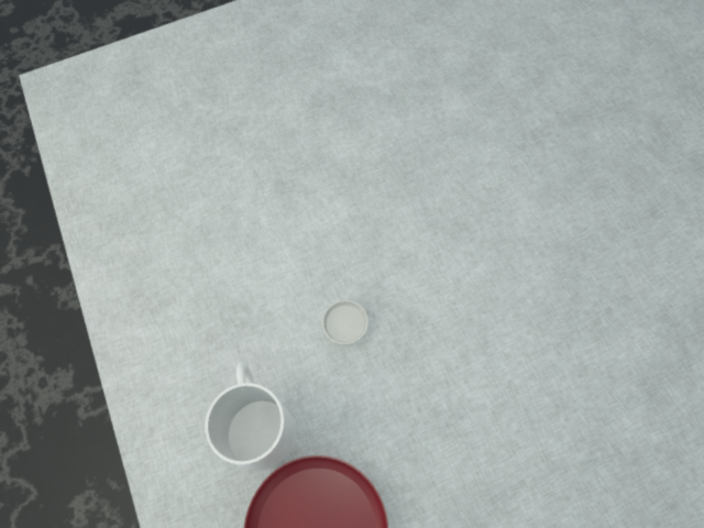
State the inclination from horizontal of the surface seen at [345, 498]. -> approximately 0 deg
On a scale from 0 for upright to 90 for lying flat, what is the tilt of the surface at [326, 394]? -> approximately 90 deg
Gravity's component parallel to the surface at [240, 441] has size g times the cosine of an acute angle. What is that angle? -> approximately 90 deg
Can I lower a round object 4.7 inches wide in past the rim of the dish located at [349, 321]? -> no
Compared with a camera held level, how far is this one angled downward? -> approximately 67 deg
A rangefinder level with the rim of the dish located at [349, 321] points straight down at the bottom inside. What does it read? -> approximately 0.3 inches
